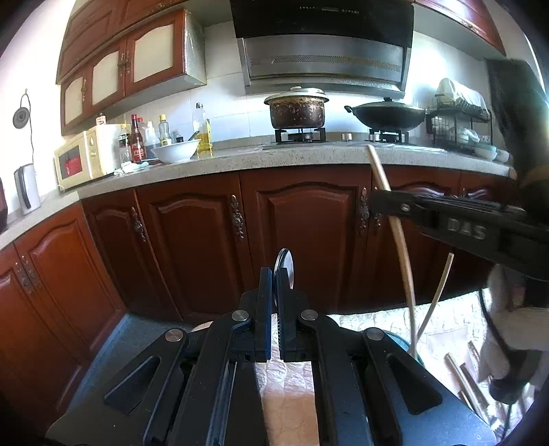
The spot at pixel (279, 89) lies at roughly ninety-four centimetres from the camera.
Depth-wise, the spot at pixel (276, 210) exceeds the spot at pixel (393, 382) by sixty centimetres.
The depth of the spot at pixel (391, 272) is seventy centimetres.
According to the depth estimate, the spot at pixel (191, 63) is seventy-four centimetres from the camera.
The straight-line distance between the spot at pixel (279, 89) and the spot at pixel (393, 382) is one hundred seventeen centimetres.
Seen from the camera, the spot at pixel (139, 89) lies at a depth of seventy-two centimetres.
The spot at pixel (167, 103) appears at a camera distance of one hundred centimetres.
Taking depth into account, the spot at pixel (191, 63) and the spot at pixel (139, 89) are twenty-eight centimetres apart.
